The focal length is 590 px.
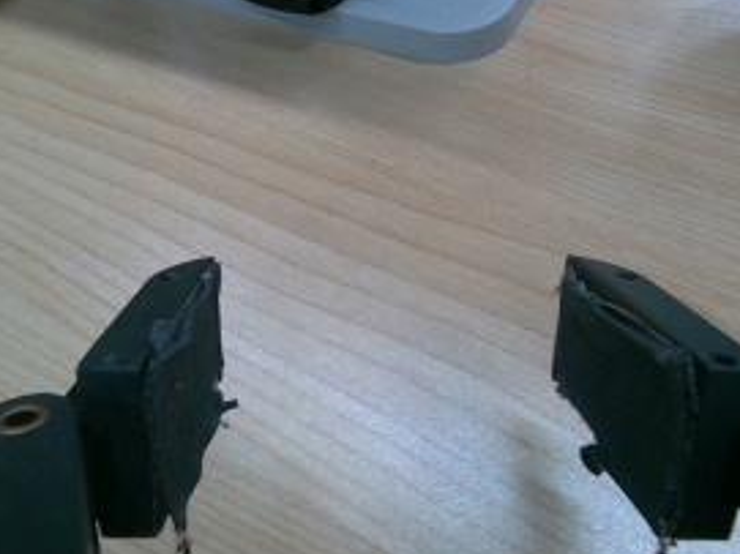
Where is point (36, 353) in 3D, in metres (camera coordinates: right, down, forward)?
(-0.091, 0.021, 0.156)

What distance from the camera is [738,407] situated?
0.069 metres

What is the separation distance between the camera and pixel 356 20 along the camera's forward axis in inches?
8.08

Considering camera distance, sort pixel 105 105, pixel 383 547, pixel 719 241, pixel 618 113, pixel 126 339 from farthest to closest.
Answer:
pixel 105 105
pixel 618 113
pixel 719 241
pixel 383 547
pixel 126 339

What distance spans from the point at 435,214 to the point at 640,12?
11.1 centimetres

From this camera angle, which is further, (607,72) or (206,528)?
(607,72)

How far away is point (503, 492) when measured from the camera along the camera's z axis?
0.127 m

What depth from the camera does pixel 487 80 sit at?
195 mm

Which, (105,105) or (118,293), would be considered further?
(105,105)

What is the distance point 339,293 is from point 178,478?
0.281 feet

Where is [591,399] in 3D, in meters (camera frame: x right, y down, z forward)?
(0.033, 0.018, 0.091)

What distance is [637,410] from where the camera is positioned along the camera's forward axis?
0.079 metres

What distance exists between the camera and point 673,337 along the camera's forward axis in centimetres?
7.4

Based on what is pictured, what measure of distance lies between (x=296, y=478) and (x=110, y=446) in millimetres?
71

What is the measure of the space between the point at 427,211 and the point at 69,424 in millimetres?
121

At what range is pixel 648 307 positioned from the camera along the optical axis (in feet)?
0.267

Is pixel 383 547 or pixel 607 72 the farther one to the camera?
pixel 607 72

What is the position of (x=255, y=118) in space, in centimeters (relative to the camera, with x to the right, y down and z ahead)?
(-3.9, -5.3, 19.7)

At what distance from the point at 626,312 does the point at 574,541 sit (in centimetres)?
6.1

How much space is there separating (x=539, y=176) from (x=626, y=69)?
54 mm

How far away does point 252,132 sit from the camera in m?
0.193

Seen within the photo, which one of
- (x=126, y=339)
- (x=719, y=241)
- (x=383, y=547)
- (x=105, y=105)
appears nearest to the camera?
(x=126, y=339)

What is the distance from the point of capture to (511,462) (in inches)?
5.12
